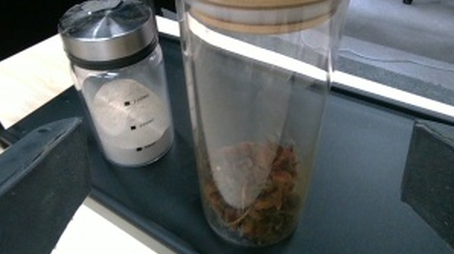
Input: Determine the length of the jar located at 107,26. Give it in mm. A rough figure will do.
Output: 117 millimetres
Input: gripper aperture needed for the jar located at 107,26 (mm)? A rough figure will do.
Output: 54 millimetres
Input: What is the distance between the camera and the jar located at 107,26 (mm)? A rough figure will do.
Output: 185 millimetres
